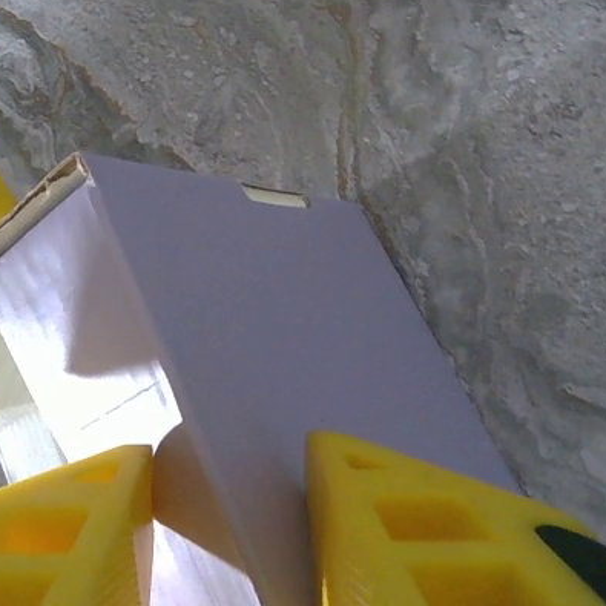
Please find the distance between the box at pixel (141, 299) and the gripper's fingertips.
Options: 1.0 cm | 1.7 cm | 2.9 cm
2.9 cm
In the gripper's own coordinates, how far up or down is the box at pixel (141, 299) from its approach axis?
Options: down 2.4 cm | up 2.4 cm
up 2.4 cm
